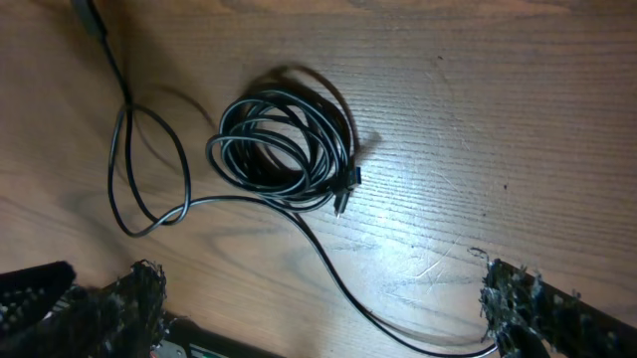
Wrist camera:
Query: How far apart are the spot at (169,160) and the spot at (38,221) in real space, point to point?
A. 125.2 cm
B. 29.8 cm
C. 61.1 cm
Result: B
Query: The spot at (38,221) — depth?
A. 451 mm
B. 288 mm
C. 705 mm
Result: A
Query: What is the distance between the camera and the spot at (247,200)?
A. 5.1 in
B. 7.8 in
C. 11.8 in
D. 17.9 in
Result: C
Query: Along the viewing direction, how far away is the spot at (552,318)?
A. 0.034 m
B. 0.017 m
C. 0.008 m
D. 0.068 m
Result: D
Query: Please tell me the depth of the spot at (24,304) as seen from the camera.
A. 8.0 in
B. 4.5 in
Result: A
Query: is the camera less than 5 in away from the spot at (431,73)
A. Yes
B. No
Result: B
